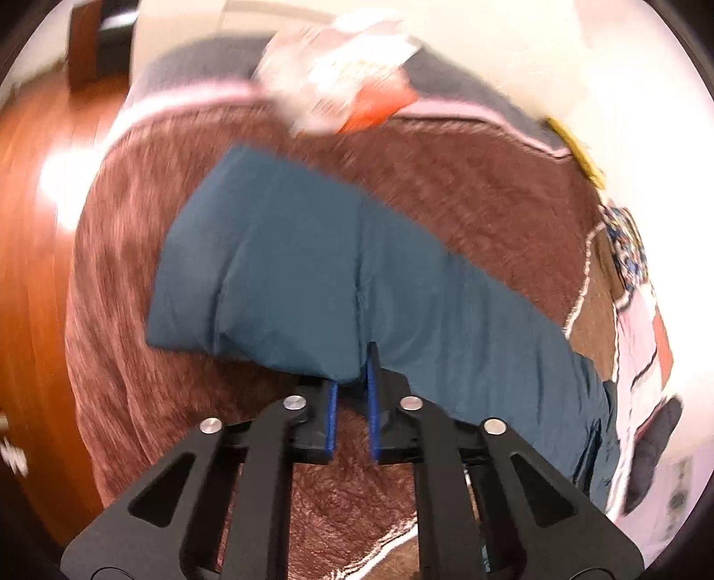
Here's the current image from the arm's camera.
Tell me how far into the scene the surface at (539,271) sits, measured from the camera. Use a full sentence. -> The distance from the camera to the surface at (539,271) is 0.306 meters.
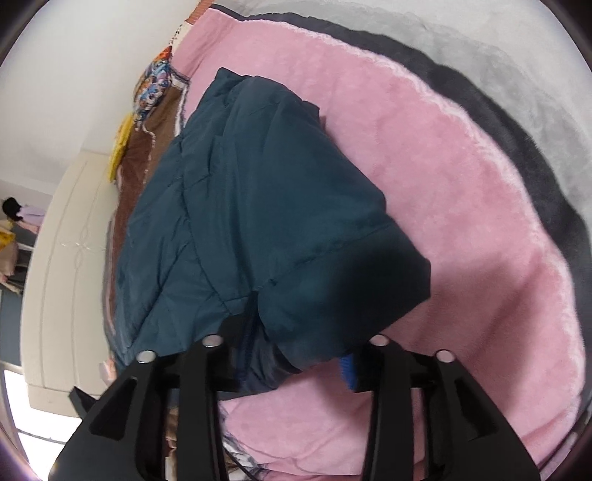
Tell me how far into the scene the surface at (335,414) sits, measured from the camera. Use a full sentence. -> The distance from the camera to the surface at (335,414) is 0.127 meters.
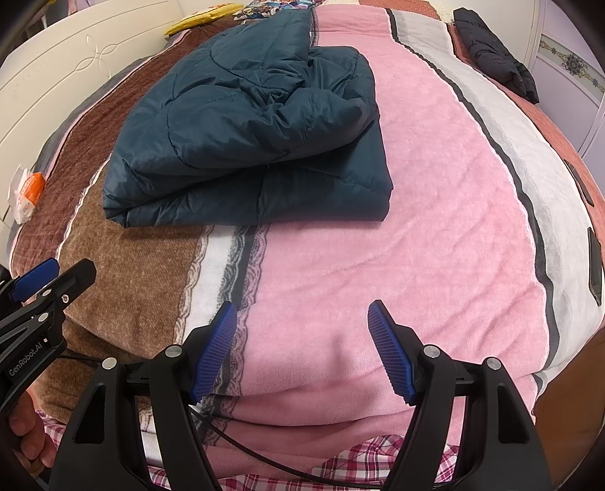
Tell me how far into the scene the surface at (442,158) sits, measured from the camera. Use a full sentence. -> The distance from the camera to the surface at (442,158) is 0.283 meters.
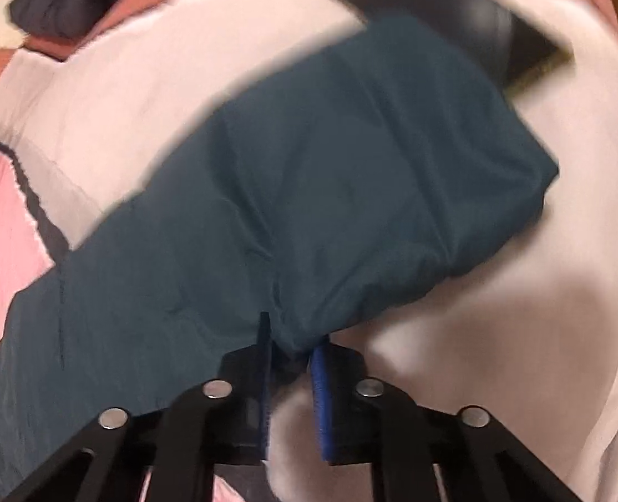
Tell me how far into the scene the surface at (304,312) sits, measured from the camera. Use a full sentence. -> The distance from the camera to the surface at (304,312) is 0.103 meters.
